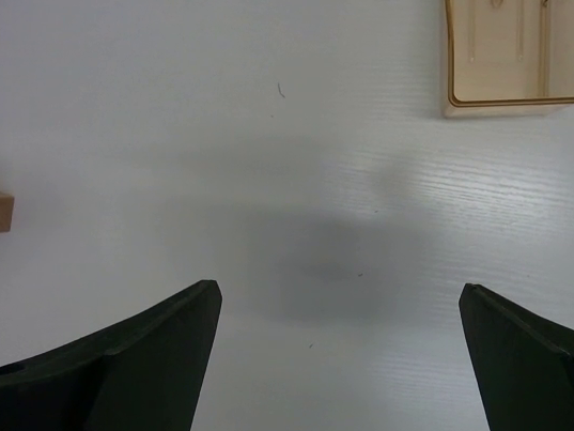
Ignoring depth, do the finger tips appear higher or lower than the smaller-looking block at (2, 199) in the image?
Lower.
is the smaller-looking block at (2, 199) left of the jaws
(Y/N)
Y.
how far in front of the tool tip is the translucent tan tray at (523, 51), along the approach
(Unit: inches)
7.6 in.
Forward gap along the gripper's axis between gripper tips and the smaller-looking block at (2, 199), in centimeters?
15.7 cm.
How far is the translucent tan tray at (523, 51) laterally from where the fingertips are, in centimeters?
Right by 12.5 cm.
